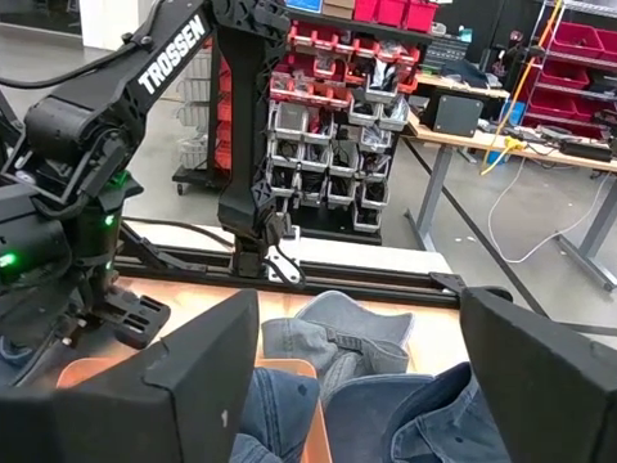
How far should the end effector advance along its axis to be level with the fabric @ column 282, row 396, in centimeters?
About 22.5cm

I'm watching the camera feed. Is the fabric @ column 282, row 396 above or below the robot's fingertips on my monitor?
Below

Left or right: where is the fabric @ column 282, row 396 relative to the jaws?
Left

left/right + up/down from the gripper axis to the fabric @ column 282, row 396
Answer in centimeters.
4.5cm left and 23.4cm down

